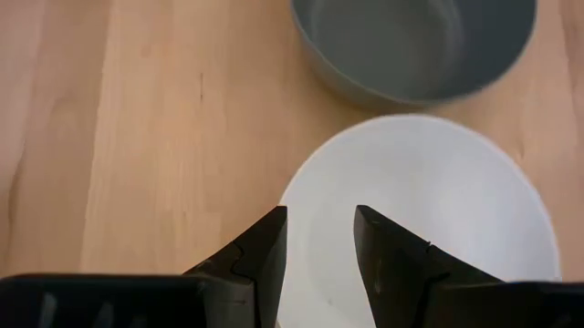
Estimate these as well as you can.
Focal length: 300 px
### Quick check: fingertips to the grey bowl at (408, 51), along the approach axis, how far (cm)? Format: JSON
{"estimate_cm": 15.6}

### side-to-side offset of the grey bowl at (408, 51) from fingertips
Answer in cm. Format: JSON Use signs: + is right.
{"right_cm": 8.0}

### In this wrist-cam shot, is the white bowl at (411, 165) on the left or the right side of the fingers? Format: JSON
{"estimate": "right"}

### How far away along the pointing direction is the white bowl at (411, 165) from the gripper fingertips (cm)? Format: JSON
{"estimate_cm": 10.1}

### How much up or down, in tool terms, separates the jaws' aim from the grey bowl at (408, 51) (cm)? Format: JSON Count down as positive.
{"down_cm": -6.2}

